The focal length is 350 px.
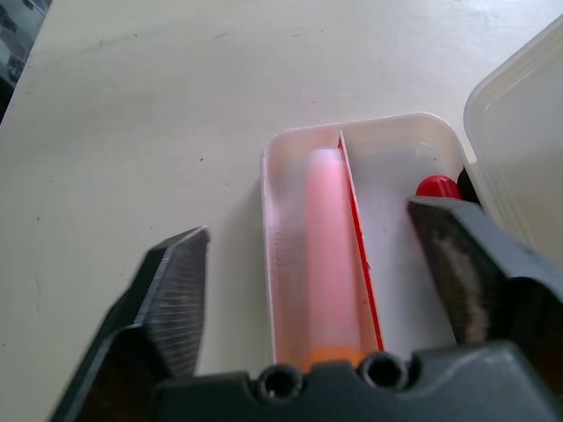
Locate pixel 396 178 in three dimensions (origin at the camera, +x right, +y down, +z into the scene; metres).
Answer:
(0.054, -0.015, 0.157)

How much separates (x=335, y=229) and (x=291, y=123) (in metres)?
0.078

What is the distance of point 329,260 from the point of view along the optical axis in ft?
0.385

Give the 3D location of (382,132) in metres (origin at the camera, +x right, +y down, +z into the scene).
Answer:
(0.052, -0.039, 0.171)

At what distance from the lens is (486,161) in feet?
0.449

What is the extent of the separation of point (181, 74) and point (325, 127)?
95 mm

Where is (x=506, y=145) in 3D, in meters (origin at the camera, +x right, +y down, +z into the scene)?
(0.087, -0.025, 0.129)

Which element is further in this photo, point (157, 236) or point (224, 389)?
point (157, 236)

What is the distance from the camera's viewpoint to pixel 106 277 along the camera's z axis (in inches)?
5.69

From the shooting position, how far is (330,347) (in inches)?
4.14

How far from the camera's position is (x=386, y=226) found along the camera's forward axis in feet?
0.479

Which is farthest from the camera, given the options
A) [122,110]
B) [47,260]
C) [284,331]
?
[122,110]

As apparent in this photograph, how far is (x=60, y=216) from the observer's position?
161 mm

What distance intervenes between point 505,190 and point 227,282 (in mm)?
112

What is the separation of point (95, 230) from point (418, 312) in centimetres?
14.1

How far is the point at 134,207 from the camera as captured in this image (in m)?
0.161

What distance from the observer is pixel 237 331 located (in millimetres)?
128

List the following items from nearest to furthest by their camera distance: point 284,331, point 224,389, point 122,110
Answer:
point 224,389 → point 284,331 → point 122,110

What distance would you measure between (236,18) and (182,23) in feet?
0.118

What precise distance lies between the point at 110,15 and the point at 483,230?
26.9 centimetres

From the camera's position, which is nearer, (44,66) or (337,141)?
(337,141)

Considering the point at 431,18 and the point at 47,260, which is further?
the point at 431,18

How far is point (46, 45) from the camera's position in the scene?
0.226 m
